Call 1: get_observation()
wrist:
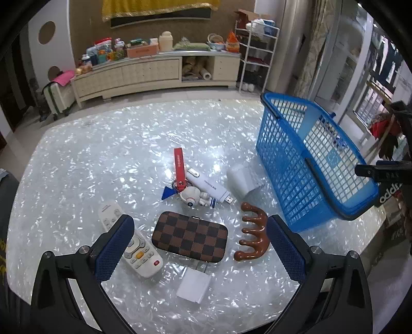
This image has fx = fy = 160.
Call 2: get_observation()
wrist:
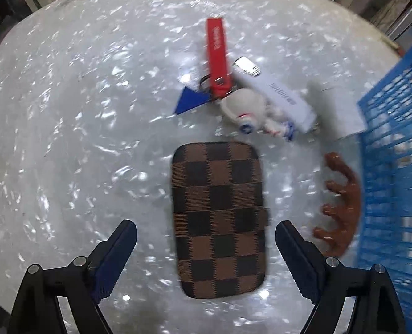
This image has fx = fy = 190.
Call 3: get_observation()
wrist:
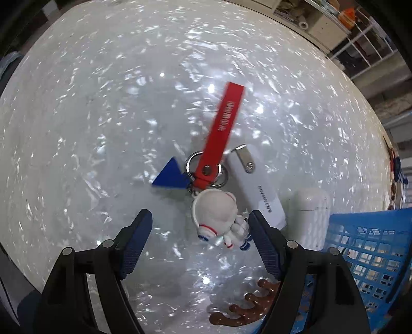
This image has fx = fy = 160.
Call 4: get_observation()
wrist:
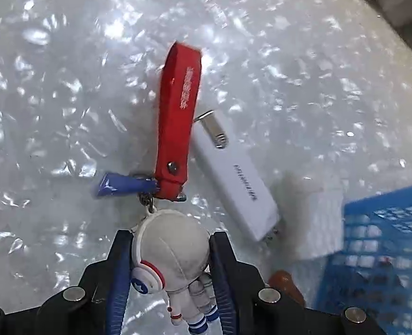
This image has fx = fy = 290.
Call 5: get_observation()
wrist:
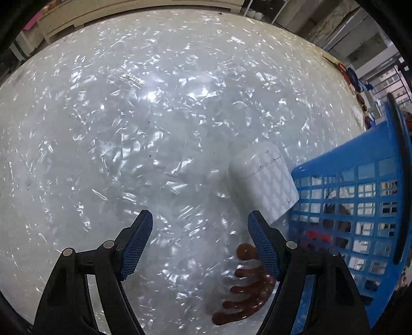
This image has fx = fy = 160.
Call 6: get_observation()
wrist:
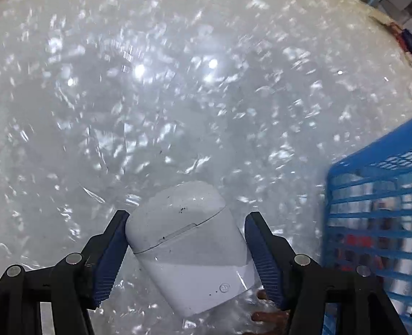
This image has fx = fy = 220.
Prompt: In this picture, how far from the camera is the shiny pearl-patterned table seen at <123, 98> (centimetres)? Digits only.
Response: 16.6

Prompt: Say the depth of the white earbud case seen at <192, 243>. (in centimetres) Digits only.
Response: 9.8

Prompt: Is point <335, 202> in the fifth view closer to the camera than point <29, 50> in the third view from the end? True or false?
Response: true

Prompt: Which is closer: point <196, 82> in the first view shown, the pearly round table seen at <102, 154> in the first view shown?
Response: pearly round table seen at <102, 154> in the first view shown

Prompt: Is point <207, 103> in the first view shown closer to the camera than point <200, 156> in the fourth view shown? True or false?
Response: false

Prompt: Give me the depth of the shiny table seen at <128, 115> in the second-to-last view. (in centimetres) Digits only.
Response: 13.8

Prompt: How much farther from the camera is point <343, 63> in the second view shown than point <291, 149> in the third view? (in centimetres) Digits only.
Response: 3.4

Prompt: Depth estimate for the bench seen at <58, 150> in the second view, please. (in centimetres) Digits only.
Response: 13.5

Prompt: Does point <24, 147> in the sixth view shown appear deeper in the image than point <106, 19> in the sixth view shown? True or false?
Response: false

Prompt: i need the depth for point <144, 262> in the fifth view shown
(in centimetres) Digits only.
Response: 12.1

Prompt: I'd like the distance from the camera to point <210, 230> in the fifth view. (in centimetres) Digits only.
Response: 13.6

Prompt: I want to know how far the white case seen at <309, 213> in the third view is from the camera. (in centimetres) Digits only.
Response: 11.3

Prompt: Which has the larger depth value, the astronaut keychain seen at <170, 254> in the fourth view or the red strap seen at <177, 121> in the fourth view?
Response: red strap

